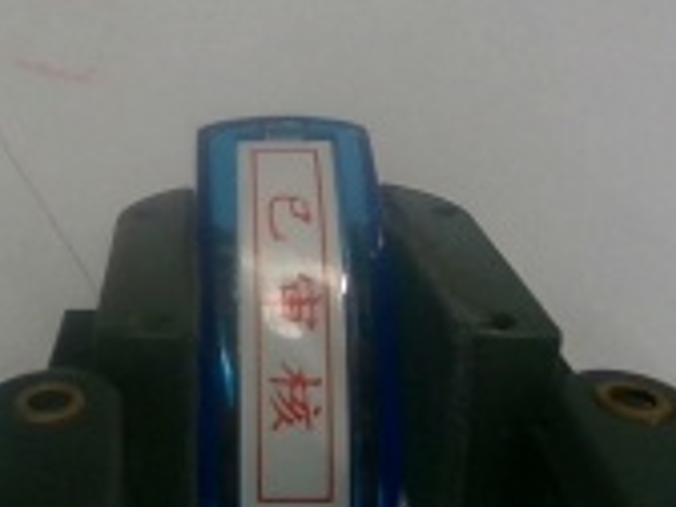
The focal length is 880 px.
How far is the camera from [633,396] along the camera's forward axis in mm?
78

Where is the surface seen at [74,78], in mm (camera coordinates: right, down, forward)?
(-62, -41, 197)

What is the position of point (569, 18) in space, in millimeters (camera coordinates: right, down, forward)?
(55, -58, 221)

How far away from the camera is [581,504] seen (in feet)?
0.228

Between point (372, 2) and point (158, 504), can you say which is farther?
point (372, 2)

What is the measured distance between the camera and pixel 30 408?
0.225 feet

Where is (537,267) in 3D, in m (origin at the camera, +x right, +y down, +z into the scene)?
(0.040, 0.003, 0.190)

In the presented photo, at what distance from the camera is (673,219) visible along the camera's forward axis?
0.199 metres

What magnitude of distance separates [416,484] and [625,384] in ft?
0.074

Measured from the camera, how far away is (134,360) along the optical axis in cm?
7.5

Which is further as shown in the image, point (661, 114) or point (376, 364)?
point (661, 114)

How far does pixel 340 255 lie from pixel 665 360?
0.114m

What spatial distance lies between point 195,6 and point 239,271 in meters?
0.137

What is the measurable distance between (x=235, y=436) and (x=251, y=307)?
13mm

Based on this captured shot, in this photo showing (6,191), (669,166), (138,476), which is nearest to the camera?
(138,476)

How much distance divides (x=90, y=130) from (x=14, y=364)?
56 millimetres

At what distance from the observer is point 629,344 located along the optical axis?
18.5 cm

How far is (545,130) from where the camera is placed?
0.675 feet

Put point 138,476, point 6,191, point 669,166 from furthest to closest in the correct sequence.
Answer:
1. point 669,166
2. point 6,191
3. point 138,476

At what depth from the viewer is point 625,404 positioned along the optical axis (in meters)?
0.076

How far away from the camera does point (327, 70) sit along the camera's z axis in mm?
206

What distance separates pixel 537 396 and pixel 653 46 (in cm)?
16.4
